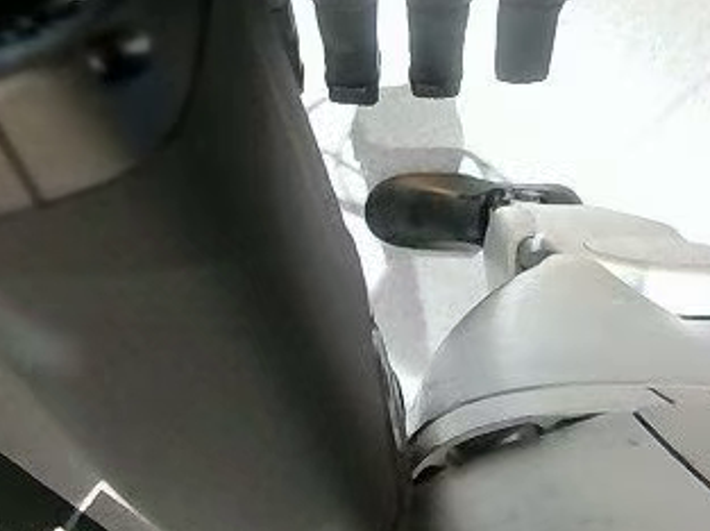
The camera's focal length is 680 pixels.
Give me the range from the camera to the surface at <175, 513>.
Approximately 8.5 centimetres.
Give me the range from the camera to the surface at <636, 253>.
Approximately 32.5 centimetres.
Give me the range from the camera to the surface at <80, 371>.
Approximately 6.7 centimetres.
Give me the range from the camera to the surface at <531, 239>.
Approximately 37.3 centimetres.
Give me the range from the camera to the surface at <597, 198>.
Approximately 63.9 centimetres.
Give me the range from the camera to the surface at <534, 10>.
Approximately 14.1 centimetres.
